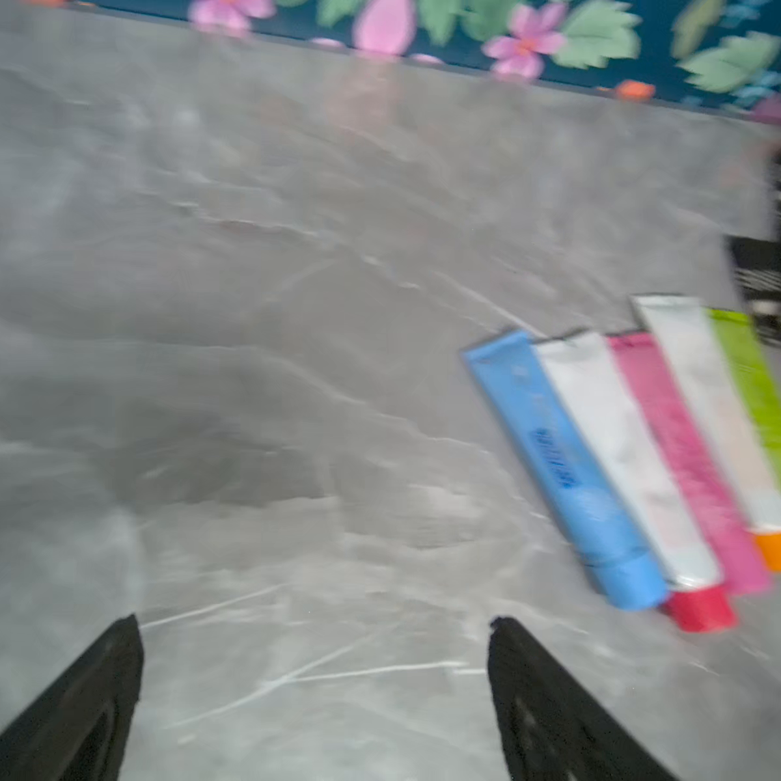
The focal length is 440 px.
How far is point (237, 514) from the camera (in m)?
0.211
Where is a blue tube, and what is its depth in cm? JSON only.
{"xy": [615, 554], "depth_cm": 21.9}
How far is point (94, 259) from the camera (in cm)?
23.5
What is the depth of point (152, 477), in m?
0.208
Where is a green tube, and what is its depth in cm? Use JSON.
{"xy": [732, 323], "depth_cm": 31.1}
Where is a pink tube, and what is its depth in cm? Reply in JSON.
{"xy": [637, 353], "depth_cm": 28.1}
